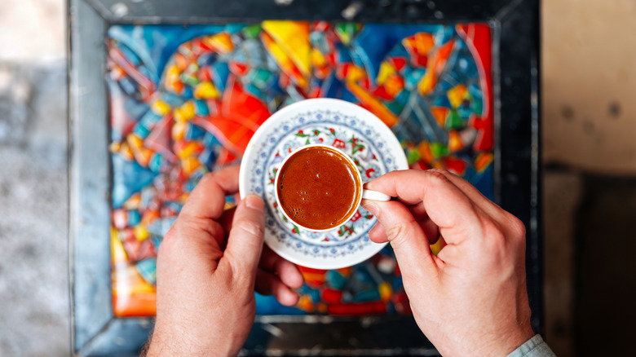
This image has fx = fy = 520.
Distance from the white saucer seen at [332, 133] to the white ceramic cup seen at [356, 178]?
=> About 4.1 centimetres
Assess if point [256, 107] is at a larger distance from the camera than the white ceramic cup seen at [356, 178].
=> Yes
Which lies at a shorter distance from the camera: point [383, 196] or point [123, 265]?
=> Point [383, 196]
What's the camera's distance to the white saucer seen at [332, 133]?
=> About 37.4 centimetres
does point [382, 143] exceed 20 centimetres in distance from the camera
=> Yes
